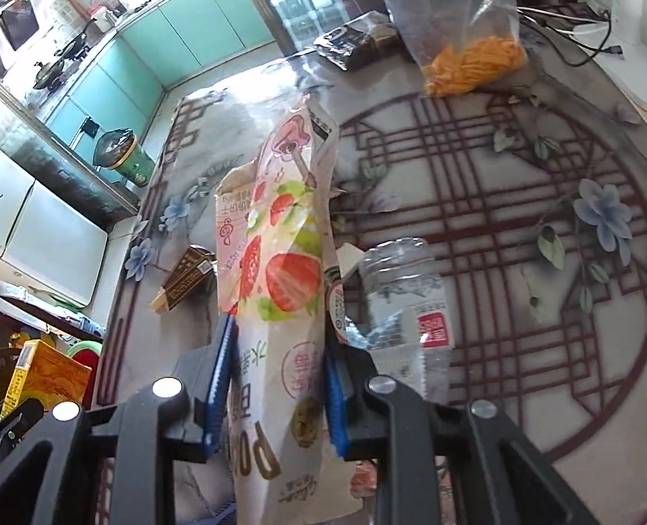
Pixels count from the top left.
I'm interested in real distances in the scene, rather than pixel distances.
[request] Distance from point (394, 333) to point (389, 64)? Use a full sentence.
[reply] Point (394, 333) lies at a distance from point (389, 64) of about 0.412 m.
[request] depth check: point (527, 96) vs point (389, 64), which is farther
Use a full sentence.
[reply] Checking point (527, 96) against point (389, 64), the farther from the camera turns out to be point (389, 64).
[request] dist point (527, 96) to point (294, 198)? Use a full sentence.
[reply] Measured point to point, point (527, 96) and point (294, 198) are 0.394 m apart.
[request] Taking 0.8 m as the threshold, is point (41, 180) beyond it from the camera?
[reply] yes
